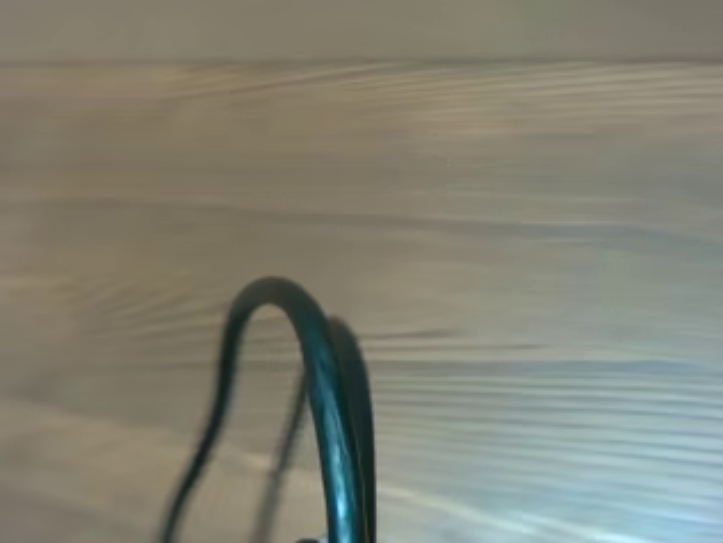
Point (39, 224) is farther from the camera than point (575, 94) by 127 millimetres.
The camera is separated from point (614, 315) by 522 millimetres.
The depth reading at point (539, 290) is 548 millimetres.
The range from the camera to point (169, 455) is 580 millimetres.
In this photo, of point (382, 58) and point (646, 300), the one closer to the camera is point (646, 300).
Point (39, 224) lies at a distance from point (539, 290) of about 498 millimetres.
